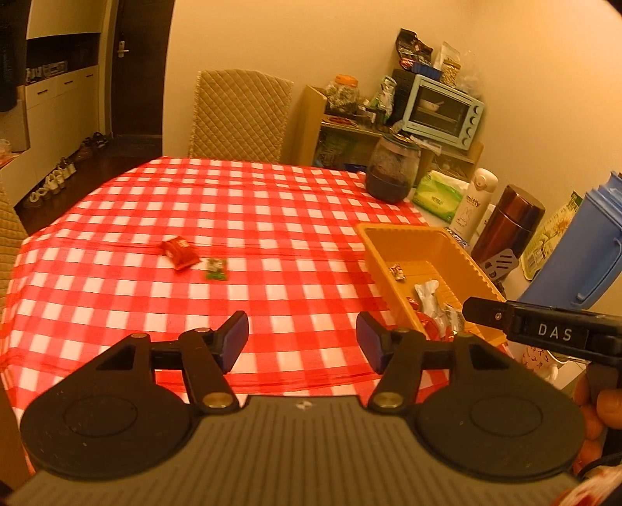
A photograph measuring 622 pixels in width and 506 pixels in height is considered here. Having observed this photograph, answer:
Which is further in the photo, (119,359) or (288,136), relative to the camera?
(288,136)

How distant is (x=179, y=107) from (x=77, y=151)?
170.1 centimetres

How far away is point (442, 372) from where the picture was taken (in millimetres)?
339

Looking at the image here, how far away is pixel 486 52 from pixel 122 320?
1859 mm

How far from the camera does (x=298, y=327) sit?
36.9 cm

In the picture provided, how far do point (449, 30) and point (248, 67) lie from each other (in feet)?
3.88

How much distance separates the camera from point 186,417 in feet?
0.17

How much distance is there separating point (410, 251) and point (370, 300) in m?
0.15

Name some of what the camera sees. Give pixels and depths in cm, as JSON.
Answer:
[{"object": "red-checked table", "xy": [233, 202], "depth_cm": 57.2}, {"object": "red packet", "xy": [180, 253], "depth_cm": 40.2}, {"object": "small green candy", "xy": [216, 269], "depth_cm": 40.7}]

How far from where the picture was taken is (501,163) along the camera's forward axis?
3.733 ft

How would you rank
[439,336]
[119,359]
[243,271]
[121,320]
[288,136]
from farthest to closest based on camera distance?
[288,136] > [243,271] > [439,336] > [121,320] > [119,359]

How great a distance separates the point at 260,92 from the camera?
1140 millimetres

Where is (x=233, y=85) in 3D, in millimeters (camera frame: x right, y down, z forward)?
(-300, -694, 1095)

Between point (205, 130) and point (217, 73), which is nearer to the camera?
point (217, 73)

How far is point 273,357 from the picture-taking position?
32.7cm

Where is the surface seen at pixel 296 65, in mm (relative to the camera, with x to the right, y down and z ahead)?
(-32, -903, 1259)

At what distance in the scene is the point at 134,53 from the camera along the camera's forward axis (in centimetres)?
213.0

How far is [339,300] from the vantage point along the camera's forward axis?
42.2 cm
